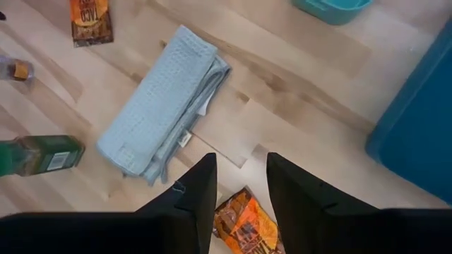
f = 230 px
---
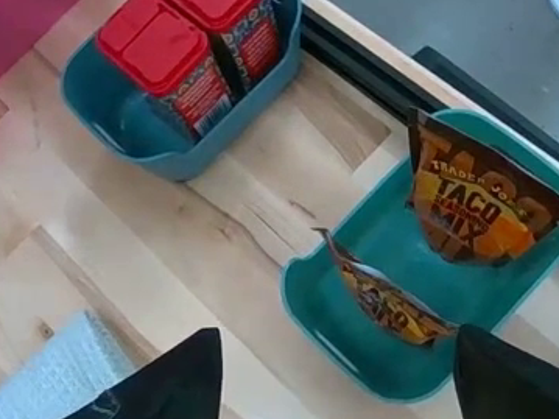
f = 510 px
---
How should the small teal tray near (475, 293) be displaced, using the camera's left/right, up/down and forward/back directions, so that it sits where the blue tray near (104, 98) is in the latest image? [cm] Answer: 24.6 centimetres to the left; 13.5 centimetres up; 4.3 centimetres forward
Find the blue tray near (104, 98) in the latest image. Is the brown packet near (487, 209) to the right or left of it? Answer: Right
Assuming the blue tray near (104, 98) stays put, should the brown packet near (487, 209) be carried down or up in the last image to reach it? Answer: Up
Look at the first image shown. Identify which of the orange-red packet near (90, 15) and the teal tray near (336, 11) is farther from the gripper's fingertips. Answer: The orange-red packet
